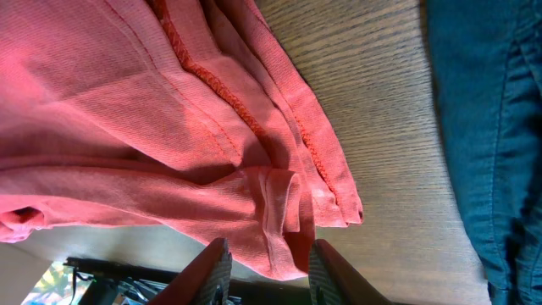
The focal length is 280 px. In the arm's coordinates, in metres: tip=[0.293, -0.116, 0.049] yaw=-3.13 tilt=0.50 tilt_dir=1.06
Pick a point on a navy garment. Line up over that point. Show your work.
Navy garment: at (484, 30)
Where the gripper would land: (286, 187)
Gap right in the picture ≈ 0.047 m
Gap up in the picture ≈ 0.059 m
Picture right, in the arm's axes = (cos(yaw), sin(yaw)) = (cos(-3.13), sin(-3.13)) = (-1.000, -0.012)
Picture up, in the arm's axes = (-sin(yaw), cos(yaw)) = (0.012, -1.000)
Move = gap right × picture right + gap up × picture up = 0.047 × (-1.000, -0.012) + 0.059 × (0.012, -1.000) = (-0.046, -0.060) m
New position = tip + move = (0.293, -0.116) + (-0.046, -0.060) = (0.247, -0.176) m
Distance to move = √((-0.046)² + (-0.060)²) = 0.076 m
Lined up to begin with (within 0.02 m)? 0.076 ≥ 0.02, so no
